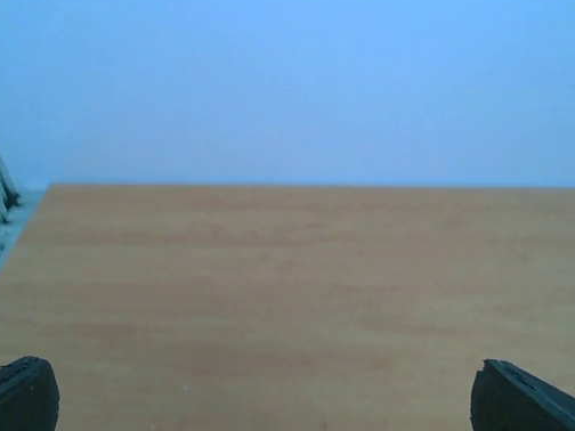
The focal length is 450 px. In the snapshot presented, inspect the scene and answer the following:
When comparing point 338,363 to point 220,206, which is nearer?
point 338,363

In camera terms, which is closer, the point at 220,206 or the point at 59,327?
the point at 59,327

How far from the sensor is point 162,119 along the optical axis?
1.490 feet

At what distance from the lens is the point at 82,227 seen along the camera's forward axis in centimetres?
44.0

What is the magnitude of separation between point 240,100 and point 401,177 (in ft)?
0.657

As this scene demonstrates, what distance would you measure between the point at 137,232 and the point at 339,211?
209mm

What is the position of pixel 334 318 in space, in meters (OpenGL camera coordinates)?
(0.039, -0.085, -0.370)

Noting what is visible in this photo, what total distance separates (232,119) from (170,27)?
0.104 meters

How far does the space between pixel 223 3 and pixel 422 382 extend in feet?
1.139

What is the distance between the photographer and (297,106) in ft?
1.480

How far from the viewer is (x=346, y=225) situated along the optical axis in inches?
18.14

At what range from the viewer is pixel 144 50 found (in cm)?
40.9

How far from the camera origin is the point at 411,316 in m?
0.376

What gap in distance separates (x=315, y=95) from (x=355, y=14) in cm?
8.1

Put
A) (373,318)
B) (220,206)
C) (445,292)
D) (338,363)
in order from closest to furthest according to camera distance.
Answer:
(338,363), (373,318), (445,292), (220,206)

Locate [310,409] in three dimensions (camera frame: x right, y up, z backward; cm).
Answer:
(1.6, -13.6, -30.9)

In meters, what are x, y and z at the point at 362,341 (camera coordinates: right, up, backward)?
(0.059, -0.100, -0.354)

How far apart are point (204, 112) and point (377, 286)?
23.9cm

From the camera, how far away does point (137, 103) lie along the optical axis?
17.40 inches

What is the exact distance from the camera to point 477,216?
481 millimetres

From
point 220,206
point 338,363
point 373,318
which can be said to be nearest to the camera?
point 338,363

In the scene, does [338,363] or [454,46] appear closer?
[338,363]

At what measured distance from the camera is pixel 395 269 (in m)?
0.416
